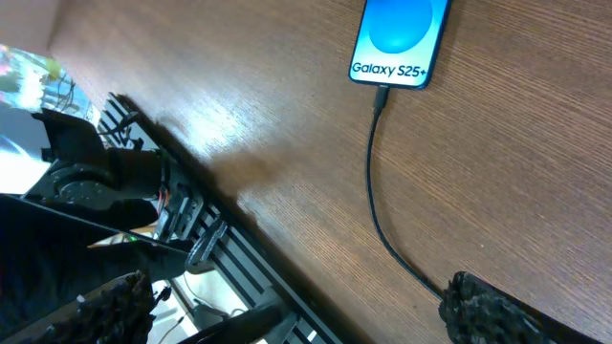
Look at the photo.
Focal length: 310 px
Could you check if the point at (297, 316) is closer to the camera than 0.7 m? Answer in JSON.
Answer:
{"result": true}
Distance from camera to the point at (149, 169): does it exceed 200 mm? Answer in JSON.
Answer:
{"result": true}
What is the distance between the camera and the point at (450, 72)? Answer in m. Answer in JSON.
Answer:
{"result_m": 0.254}
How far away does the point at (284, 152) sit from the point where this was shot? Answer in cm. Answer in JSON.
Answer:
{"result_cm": 34.0}
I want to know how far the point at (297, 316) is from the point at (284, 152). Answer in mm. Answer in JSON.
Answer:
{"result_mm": 167}
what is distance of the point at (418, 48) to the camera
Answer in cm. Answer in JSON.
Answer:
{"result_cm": 25.9}
